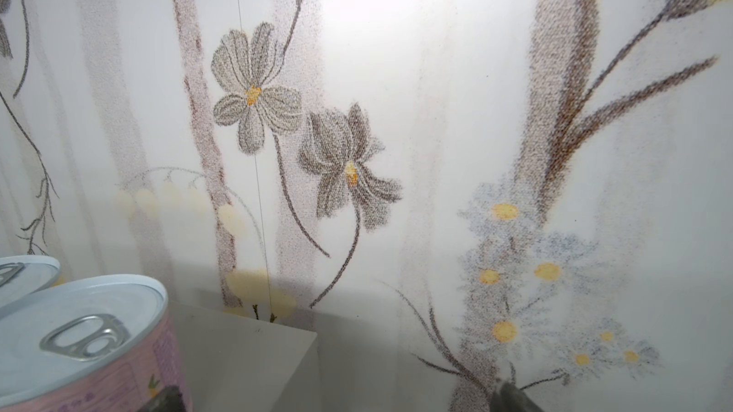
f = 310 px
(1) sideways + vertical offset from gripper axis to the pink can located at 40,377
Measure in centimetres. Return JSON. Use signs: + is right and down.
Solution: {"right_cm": -10, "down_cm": 0}
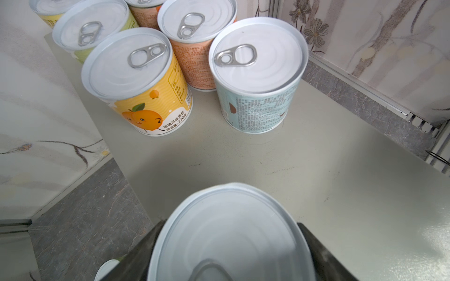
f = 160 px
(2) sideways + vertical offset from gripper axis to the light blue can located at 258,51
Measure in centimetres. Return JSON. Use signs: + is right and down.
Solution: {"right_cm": 2, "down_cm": -9}
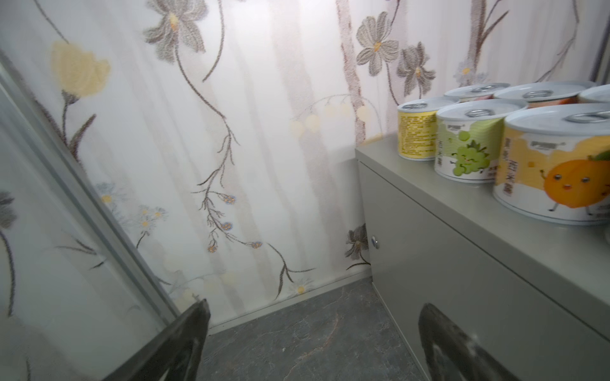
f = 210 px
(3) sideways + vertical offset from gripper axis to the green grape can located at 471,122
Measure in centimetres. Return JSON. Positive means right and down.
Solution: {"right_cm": 15, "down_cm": -5}
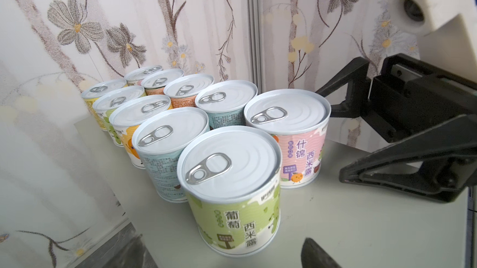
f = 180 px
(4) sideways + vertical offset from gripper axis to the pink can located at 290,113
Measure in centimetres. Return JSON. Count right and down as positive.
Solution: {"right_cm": 6, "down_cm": -3}
